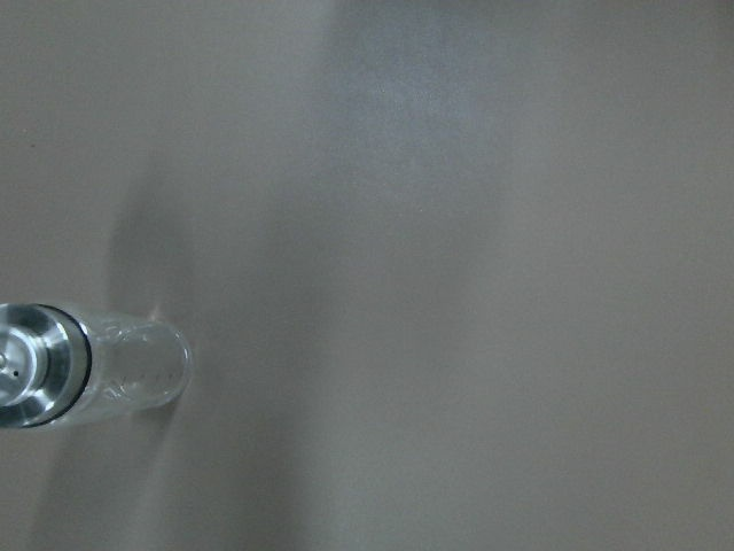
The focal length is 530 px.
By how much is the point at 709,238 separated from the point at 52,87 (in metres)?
0.519

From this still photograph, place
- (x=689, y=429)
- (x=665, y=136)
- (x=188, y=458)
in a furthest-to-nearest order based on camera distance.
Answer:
(x=665, y=136) > (x=689, y=429) > (x=188, y=458)

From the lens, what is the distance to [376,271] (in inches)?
15.63

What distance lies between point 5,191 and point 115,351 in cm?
21.7

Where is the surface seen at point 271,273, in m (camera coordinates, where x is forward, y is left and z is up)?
(0.392, 0.072, 0.000)

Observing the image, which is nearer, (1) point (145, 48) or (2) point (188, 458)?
(2) point (188, 458)

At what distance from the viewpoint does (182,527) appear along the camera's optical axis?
368 mm

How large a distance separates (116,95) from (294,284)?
197 millimetres

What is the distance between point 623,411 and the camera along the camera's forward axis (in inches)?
15.61

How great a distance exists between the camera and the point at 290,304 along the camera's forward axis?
0.390 m

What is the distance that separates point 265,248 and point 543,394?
23.3 centimetres

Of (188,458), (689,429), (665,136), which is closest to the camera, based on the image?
(188,458)

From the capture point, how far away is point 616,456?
0.392m

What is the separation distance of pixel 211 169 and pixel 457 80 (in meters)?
0.203

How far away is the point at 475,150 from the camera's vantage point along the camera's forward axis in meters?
0.413

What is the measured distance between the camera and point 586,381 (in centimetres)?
39.7

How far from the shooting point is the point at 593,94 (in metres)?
0.424

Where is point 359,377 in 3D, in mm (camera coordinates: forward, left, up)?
(388, 7, -75)

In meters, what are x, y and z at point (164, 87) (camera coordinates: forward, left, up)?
(0.403, 0.155, 0.141)

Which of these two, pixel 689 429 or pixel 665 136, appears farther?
pixel 665 136

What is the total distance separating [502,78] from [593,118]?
79 mm

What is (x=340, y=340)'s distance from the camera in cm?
39.0

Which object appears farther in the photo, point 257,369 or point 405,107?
point 405,107
